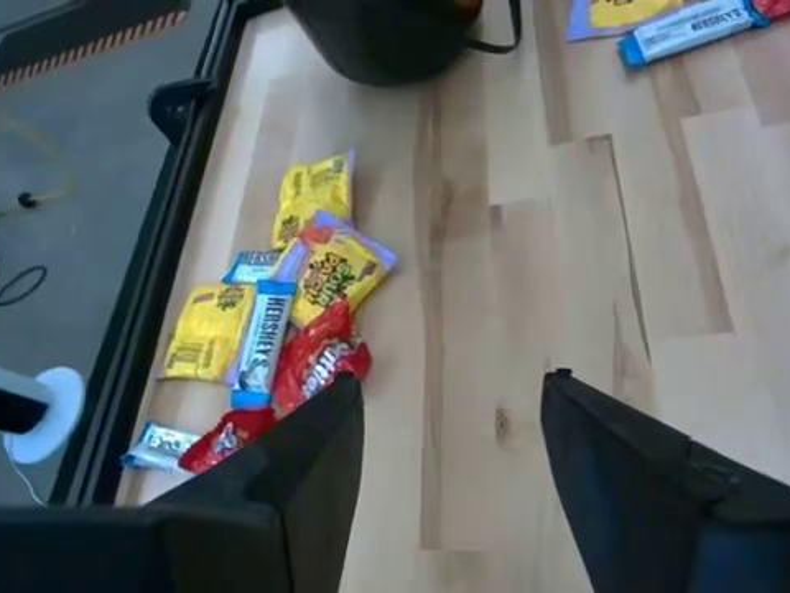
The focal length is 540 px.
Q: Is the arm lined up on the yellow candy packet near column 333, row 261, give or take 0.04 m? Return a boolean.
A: False
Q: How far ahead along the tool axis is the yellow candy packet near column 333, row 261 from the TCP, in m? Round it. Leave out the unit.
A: 0.27
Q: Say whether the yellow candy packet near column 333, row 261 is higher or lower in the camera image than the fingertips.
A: Higher
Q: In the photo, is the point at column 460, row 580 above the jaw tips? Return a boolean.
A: False
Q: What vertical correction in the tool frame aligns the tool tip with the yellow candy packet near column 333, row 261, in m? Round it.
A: 0.05 down
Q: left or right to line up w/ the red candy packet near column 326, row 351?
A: left
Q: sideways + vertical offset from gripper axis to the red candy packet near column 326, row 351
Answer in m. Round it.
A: 0.06 left, then 0.09 down
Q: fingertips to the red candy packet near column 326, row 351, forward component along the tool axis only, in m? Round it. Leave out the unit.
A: 0.22
